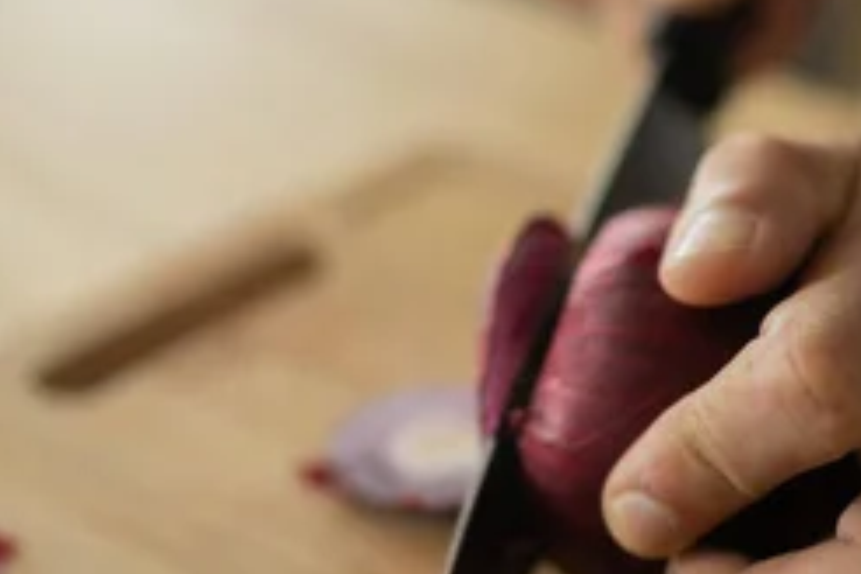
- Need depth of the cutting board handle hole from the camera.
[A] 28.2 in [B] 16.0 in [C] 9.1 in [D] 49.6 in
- A
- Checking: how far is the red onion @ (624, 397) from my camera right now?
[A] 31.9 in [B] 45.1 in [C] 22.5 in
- C
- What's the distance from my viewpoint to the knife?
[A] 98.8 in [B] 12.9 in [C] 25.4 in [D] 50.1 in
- C
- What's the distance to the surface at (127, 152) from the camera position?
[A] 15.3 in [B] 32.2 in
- B
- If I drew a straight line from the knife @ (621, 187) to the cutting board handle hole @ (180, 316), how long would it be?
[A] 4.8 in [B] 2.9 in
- A
